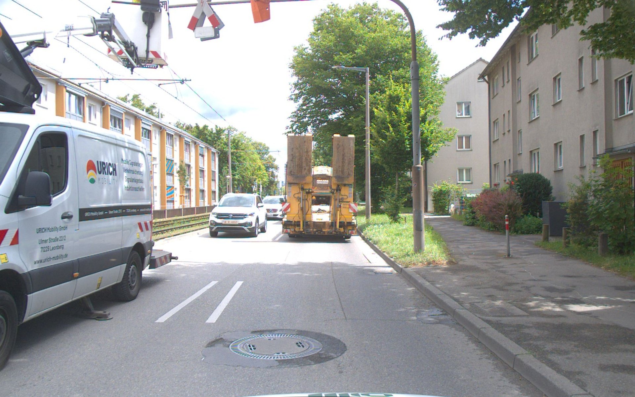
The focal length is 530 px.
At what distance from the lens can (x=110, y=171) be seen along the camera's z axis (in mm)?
6849

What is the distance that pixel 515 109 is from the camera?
28916 millimetres

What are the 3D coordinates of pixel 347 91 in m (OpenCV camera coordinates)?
(1.72, -6.99, 37.74)

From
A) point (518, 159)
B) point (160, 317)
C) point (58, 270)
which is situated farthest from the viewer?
point (518, 159)

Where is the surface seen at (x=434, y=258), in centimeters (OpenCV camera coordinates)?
(236, 126, 1126)

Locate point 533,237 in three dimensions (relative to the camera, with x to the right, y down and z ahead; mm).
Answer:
(6534, 1248, 16521)

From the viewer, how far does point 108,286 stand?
22.4ft

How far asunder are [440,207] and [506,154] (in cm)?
839

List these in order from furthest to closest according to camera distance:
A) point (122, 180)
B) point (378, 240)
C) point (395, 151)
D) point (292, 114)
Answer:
point (292, 114) > point (395, 151) > point (378, 240) > point (122, 180)

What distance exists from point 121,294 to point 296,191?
1043 cm

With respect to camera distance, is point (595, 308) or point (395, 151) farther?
point (395, 151)

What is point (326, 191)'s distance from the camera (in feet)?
93.8

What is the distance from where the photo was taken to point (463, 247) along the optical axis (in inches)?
563

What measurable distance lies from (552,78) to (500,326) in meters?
18.8

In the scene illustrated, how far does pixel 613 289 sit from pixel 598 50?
4.24 metres

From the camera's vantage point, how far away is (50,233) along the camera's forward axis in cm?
517

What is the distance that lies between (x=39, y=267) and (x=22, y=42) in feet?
8.72

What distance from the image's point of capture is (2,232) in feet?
14.6

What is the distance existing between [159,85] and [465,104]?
30.4m

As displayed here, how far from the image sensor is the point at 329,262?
41.0 feet

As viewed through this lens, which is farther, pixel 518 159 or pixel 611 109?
pixel 518 159

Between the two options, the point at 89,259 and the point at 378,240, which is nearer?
the point at 89,259

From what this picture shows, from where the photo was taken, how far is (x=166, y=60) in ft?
40.0
